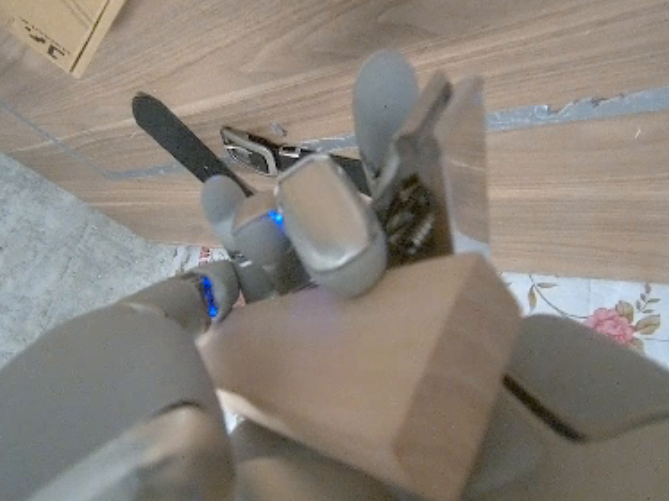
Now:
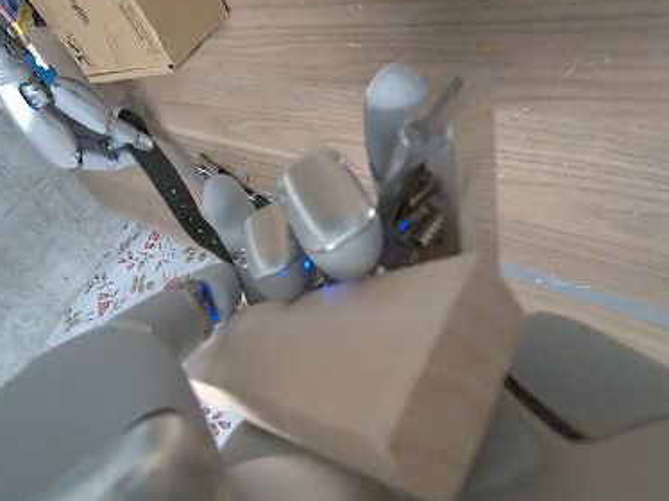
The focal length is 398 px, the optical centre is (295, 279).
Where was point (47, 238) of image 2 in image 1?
[105, 290]
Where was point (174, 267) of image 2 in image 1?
hidden
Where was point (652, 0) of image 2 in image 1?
out of view
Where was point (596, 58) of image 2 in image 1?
out of view
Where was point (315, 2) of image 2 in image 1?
out of view
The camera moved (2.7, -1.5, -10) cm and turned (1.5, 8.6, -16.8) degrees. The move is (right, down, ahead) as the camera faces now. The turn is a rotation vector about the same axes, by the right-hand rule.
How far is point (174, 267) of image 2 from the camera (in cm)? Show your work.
Same point in image 1: hidden, so can't triangulate
Estimated depth ≈ 91.8 cm
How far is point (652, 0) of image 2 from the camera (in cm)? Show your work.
Same point in image 1: out of view, so can't triangulate
Estimated depth ≈ 17.7 cm
